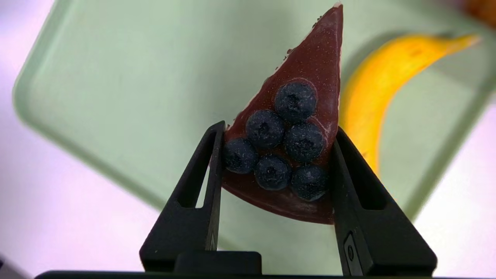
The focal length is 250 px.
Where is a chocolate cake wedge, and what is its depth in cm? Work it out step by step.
Location: (294, 136)
Edges: (244, 108), (337, 113)
Span in the image = √((337 - 244)² + (113 - 108)²) = 93 px
Actual span ≈ 4.4 cm
Distance = focal length × actual span / span in the image = 250 × 4.4 / 93 = 11.8 cm
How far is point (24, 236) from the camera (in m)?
0.259
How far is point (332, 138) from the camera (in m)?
0.115
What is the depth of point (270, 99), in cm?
11.9
